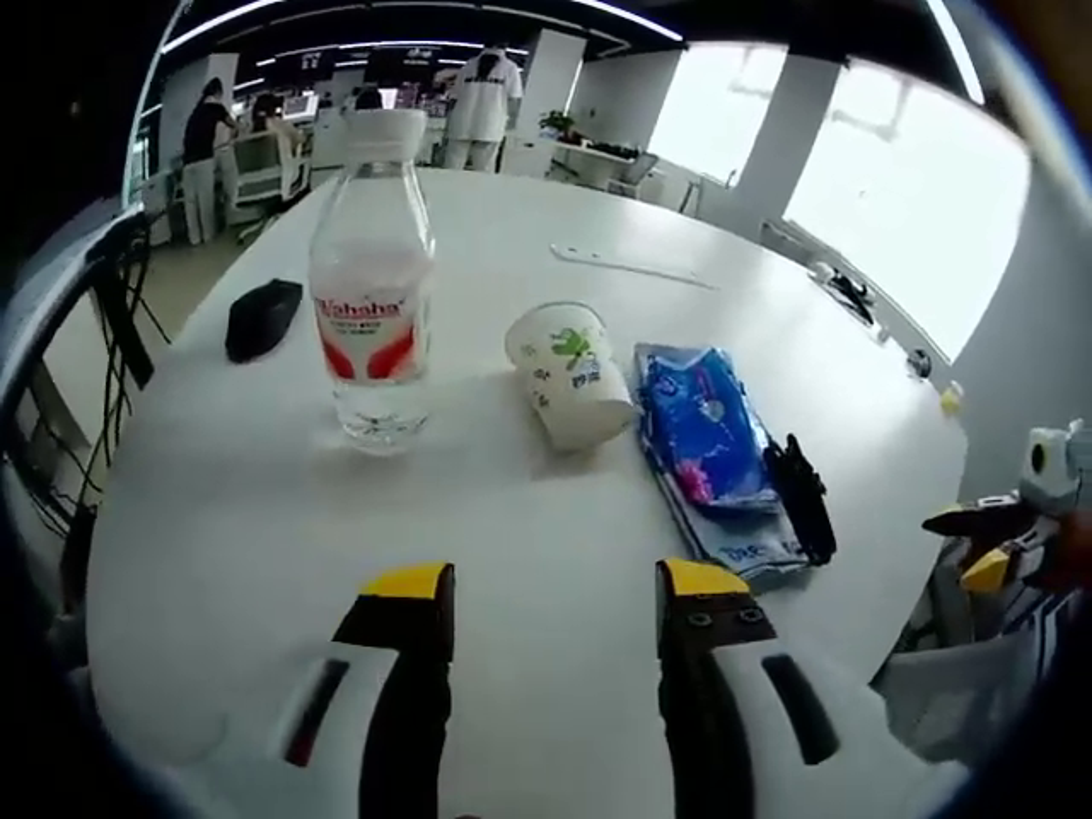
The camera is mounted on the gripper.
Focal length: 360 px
Operator: If the arms must not cross, with one working from the image's left and the other from its right, which object goes to the left arm, the paper cup or the white lid?
Robot: the white lid
Operator: If the photo were rotated 90 degrees clockwise, would the white lid appear below or above the paper cup?
Robot: above
Operator: After a left-right flip of the image, is the blue packet seen at (703, 427) to the right or left of the black mouse?
Robot: left
Operator: If a pan meant to centre the black mouse went the wrong way, which edge of the view would the black mouse drift toward, right or left?
Robot: left
